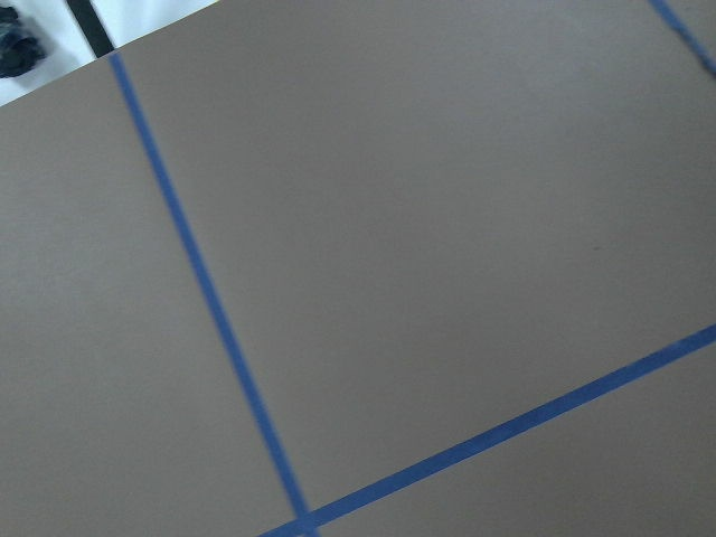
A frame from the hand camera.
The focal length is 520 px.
[request] Depth-wise, which is further back, the surface at column 430, row 437 or the surface at column 228, row 188?
[reply] the surface at column 228, row 188
[request] I'm trying to figure out how much farther back the surface at column 41, row 130 is than the surface at column 375, row 289. Any idea?
[reply] 0.063 meters
[request] Is the surface at column 31, row 223 less than 0.28 meters out from the lens? (Y/N)
[reply] N
[request] Report the depth value at the surface at column 646, row 99.
[reply] 0.377 meters
